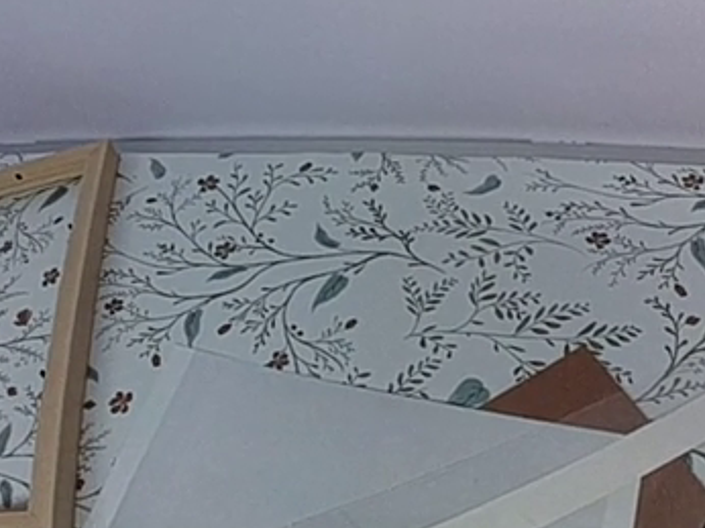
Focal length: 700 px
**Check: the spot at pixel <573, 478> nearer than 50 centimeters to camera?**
Yep

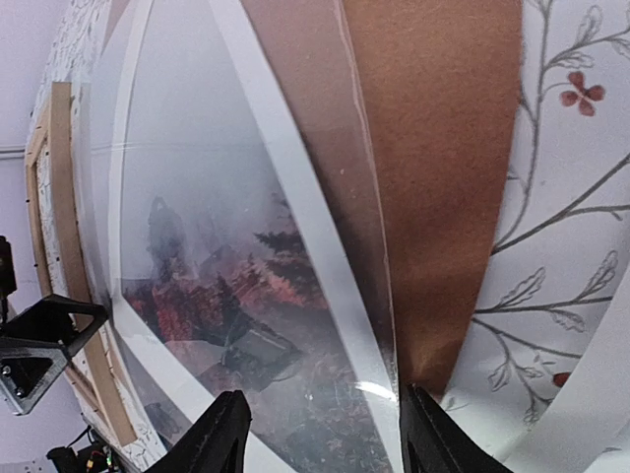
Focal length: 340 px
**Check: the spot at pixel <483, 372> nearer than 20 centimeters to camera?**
Yep

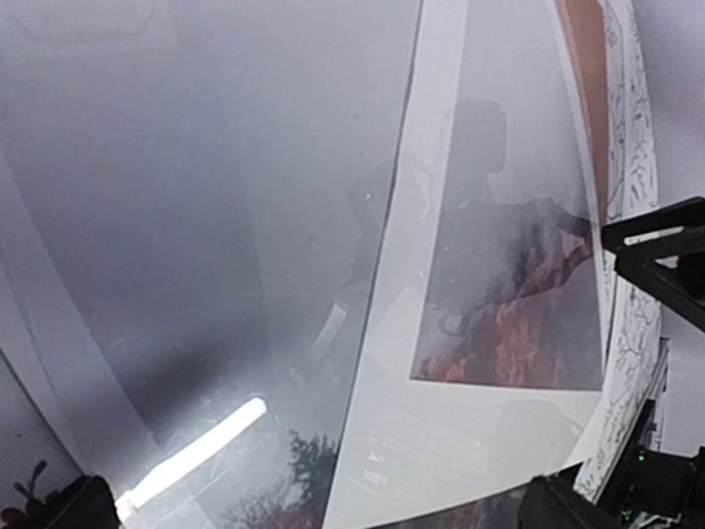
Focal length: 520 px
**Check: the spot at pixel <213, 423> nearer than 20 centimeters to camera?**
Yep

